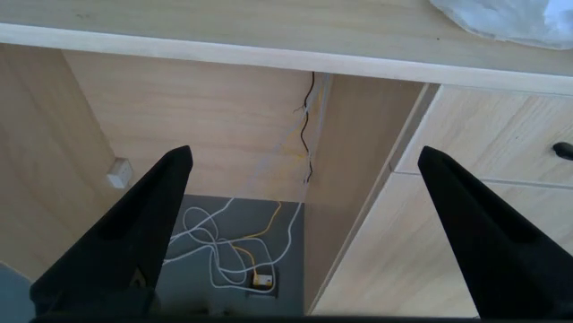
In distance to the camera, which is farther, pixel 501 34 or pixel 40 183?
pixel 40 183

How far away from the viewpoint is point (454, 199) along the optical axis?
105 millimetres

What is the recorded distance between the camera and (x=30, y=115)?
65.8cm

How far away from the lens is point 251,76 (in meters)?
0.769

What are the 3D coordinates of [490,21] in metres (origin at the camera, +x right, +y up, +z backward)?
(0.198, 0.138, -0.282)

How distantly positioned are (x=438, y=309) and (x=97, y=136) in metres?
1.078

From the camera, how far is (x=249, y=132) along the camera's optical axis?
913 mm

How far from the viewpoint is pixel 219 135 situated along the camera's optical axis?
92.9 cm

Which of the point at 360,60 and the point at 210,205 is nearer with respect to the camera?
the point at 360,60

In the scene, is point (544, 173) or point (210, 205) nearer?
point (544, 173)

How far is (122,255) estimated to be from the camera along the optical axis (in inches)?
2.95

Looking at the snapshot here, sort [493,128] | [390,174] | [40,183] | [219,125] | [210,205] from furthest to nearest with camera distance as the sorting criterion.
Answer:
[210,205] > [219,125] > [40,183] > [390,174] > [493,128]

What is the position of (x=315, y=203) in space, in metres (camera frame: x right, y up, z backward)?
(0.093, -0.116, -0.894)

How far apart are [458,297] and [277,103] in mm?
669

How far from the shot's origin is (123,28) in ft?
0.946

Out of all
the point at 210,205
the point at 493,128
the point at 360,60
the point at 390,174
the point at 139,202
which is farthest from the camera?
the point at 210,205

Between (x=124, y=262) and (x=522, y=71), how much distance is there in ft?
1.154

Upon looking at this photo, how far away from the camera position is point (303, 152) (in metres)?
0.970

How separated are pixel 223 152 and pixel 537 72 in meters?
0.834

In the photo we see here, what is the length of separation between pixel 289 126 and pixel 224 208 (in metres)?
0.458

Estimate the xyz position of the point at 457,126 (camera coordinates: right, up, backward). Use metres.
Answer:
(0.192, 0.043, -0.325)

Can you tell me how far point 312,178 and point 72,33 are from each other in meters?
0.810

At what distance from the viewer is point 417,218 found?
0.453m
